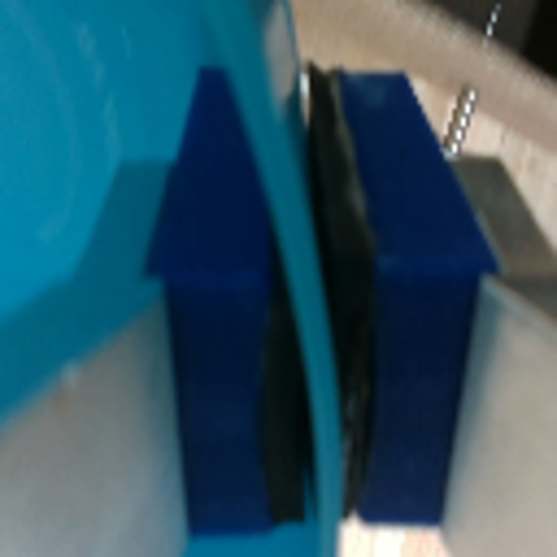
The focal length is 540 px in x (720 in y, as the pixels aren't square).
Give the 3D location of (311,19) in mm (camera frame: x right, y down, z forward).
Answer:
(36, -216, 604)

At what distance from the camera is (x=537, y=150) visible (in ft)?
2.08

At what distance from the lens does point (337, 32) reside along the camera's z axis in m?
0.61

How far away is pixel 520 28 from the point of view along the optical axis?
61.2 centimetres

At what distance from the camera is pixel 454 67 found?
0.62m

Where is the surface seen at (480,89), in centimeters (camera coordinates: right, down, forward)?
(23.1, -16.1, 62.2)

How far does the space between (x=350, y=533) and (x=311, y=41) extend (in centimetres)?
47.3

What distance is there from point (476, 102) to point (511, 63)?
0.05m

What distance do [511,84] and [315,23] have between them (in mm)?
231

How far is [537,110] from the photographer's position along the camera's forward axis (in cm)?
62.8

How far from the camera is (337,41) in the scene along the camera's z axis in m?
0.61

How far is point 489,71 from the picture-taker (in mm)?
619

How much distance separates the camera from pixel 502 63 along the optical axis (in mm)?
616

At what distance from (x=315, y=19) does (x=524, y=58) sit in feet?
0.79
